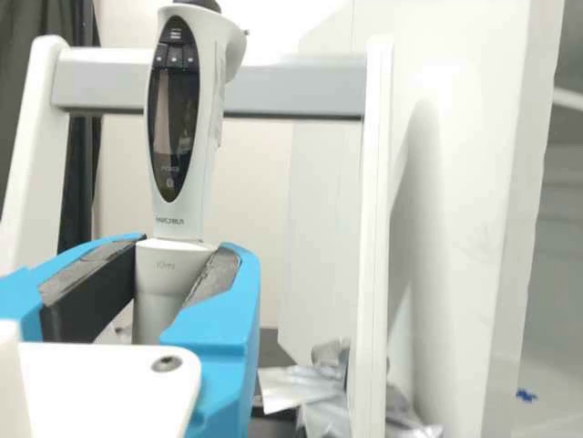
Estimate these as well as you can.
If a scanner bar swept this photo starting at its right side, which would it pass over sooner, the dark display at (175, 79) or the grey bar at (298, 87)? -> the grey bar
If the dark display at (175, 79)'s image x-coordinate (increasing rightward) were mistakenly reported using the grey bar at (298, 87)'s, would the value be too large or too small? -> too large
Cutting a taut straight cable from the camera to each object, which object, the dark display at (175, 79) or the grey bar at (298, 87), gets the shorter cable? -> the dark display
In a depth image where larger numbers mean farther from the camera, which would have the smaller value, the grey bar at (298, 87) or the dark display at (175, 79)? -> the dark display
